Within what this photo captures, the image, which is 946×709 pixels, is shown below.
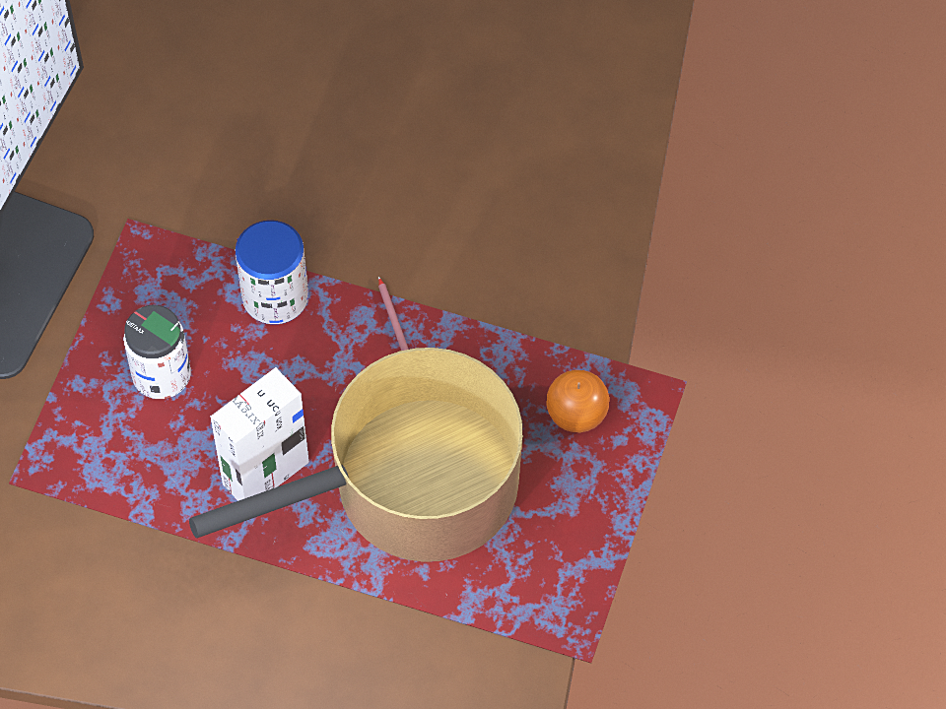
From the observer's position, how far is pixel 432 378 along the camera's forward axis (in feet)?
10.651

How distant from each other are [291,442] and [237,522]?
13.6 cm

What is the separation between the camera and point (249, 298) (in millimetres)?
3301

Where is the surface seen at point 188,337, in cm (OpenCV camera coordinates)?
(-31.4, -1.9, 333.1)

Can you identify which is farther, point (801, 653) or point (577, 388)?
point (801, 653)

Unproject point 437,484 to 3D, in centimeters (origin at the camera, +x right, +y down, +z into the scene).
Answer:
(-3.9, 14.0, 324.1)

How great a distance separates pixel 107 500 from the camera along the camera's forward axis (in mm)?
3238

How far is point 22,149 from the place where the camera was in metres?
3.308

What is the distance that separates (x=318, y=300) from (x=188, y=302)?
0.145 meters

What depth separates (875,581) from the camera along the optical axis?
394.1cm

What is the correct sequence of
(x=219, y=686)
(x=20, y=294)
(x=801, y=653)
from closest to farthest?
(x=219, y=686)
(x=20, y=294)
(x=801, y=653)

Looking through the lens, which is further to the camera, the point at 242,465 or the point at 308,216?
the point at 308,216

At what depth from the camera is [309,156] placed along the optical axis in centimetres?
344.3

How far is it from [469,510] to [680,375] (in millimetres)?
1026

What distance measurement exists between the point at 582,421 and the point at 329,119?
0.502 m

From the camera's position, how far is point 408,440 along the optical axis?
326.6 cm

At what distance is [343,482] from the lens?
10.261 feet
